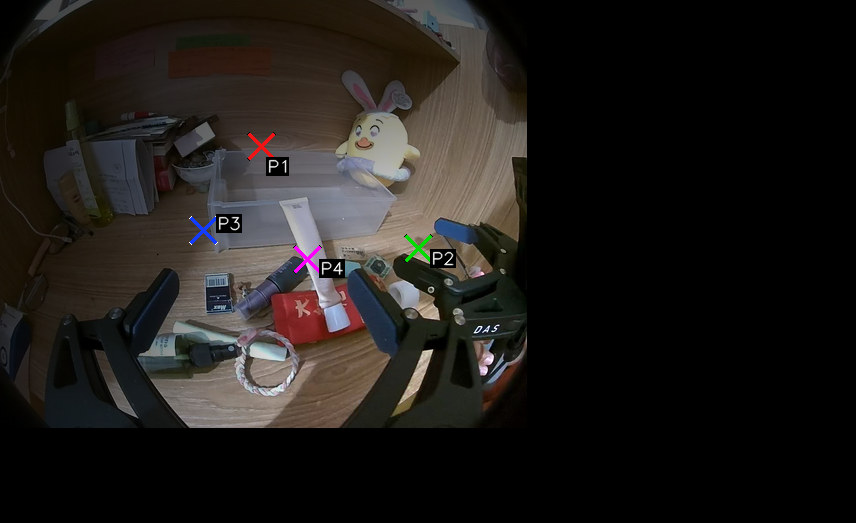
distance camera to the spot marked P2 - 0.27 meters.
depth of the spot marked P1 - 0.45 meters.
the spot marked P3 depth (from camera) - 0.29 meters.
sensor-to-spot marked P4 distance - 0.18 meters.
